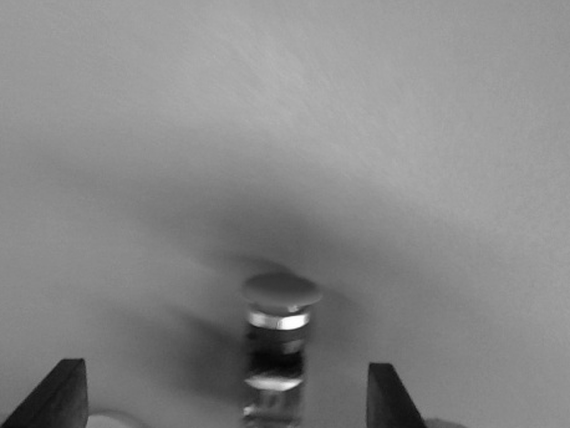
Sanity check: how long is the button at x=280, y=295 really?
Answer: About 3.9cm
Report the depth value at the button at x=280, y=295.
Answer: About 22.8cm
